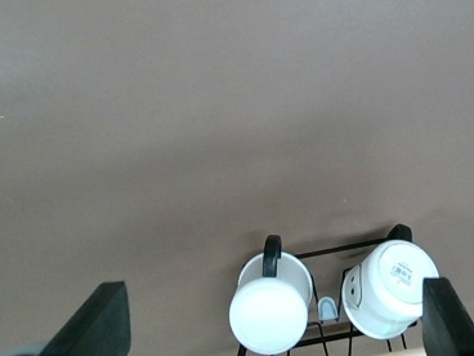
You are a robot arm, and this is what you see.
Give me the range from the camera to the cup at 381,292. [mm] 549
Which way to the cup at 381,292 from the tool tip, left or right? right
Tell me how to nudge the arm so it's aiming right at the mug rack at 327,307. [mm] 35 to the right; 218 down
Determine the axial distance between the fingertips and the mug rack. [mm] 386
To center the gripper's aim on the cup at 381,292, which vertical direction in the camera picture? down
